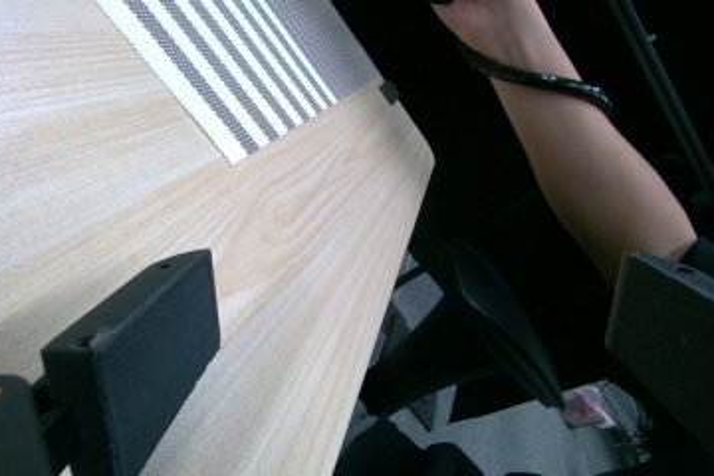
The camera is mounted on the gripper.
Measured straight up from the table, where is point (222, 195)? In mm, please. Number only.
0
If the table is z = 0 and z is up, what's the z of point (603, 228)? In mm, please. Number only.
106
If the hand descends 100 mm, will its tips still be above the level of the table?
no
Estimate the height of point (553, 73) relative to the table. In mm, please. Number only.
132
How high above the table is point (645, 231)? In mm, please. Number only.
132
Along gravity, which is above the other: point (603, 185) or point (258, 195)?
point (603, 185)
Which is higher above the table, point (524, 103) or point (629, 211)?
point (629, 211)
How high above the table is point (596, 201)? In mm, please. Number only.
112
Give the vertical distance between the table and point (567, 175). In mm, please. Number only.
103
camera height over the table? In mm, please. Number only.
108
